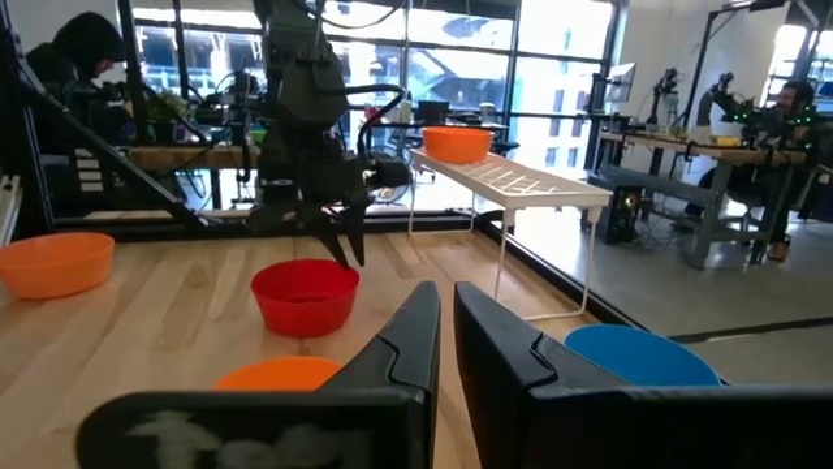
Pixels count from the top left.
Question: What's the actual width across the red bowl seen at (305,288)?
[A] 67 millimetres
[B] 98 millimetres
[C] 143 millimetres
Answer: B

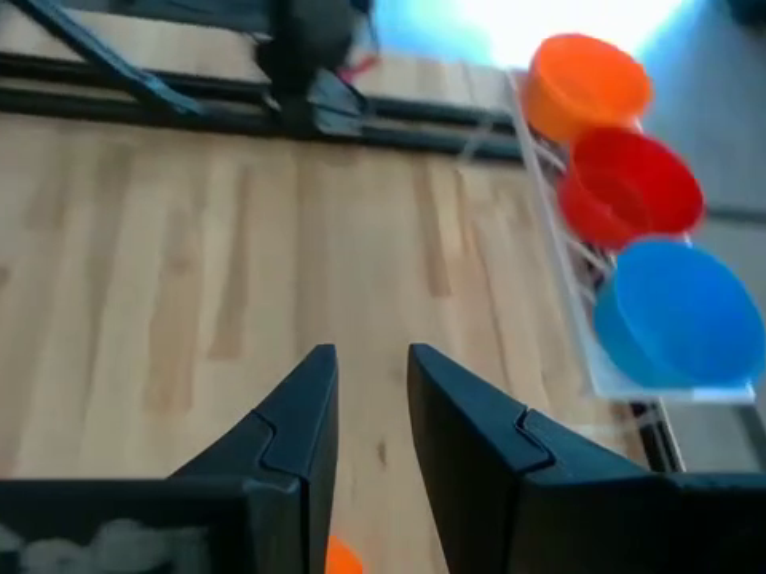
Question: What's the actual width across the blue bowl seen at (679,319)?
[A] 120 millimetres
[B] 70 millimetres
Answer: A

